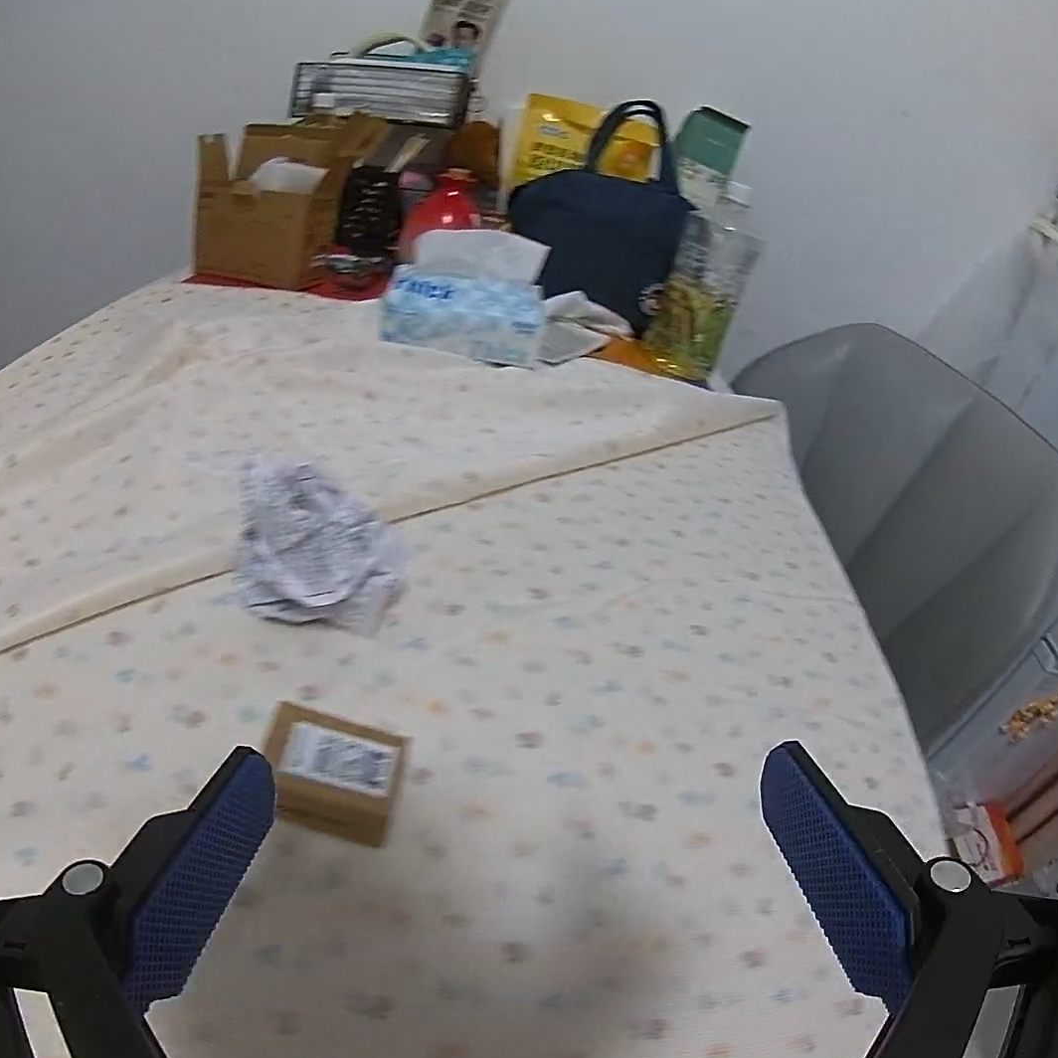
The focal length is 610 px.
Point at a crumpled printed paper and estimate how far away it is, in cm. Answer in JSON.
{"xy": [314, 552], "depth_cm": 22.8}
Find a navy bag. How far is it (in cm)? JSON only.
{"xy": [603, 214], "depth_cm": 59.9}
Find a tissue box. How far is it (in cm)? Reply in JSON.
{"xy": [463, 313], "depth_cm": 46.3}
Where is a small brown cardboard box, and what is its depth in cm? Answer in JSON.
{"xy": [339, 771], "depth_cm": 17.5}
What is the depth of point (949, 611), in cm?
51.2
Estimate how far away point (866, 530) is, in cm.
63.6
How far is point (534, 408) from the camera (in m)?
0.441
